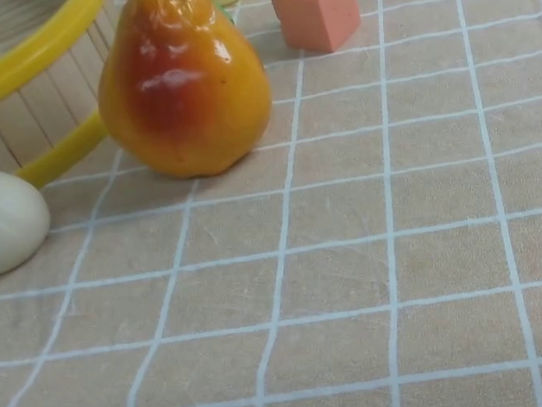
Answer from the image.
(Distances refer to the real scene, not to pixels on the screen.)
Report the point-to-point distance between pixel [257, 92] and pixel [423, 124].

8.2 cm

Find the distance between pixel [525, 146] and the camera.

32.5 cm

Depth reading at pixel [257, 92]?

35.8 cm

